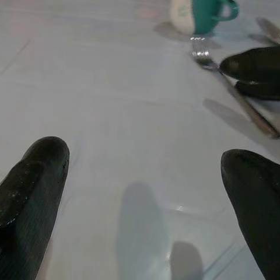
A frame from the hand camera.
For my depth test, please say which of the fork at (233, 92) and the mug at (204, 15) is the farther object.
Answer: My answer is the mug.
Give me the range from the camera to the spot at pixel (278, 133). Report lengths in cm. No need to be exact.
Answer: Close to 21 centimeters.
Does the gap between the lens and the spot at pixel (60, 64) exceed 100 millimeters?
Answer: Yes.
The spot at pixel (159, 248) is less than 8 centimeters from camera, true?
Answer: No.
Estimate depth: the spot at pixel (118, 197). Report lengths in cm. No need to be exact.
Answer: Roughly 16 centimeters.
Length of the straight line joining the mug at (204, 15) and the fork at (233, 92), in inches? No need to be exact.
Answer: Just about 5 inches.
